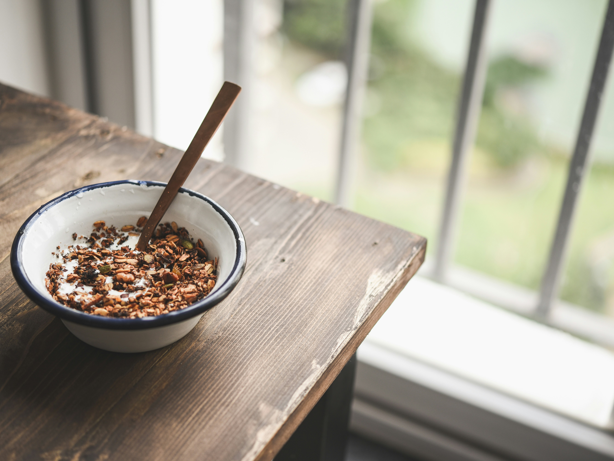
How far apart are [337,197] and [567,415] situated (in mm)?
692

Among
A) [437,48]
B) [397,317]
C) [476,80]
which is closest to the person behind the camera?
[476,80]

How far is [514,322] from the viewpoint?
4.66ft

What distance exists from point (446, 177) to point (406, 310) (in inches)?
14.4

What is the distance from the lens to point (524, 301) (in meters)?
1.44

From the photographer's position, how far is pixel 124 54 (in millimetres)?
1333

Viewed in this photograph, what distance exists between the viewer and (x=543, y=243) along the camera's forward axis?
1945mm

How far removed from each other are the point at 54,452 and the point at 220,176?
0.42 m

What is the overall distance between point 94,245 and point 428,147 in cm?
201

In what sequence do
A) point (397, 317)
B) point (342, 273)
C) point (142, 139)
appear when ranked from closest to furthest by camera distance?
point (342, 273)
point (142, 139)
point (397, 317)

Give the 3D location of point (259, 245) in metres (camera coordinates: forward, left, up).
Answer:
(0.70, 0.06, -0.02)

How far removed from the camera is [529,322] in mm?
1410

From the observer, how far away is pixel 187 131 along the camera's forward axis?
1500 millimetres

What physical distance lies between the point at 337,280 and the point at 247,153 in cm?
94

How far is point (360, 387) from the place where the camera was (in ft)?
4.73

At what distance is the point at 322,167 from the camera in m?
2.47

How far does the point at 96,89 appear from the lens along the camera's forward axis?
1.42m

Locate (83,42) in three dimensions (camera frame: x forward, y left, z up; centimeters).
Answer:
(134, 50, 42)

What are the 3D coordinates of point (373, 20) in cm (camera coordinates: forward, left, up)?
(250, -28, 88)

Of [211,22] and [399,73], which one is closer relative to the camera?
[211,22]

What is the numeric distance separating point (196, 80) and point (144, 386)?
1.03 m

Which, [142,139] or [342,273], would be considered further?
[142,139]

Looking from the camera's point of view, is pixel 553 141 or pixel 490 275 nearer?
pixel 553 141
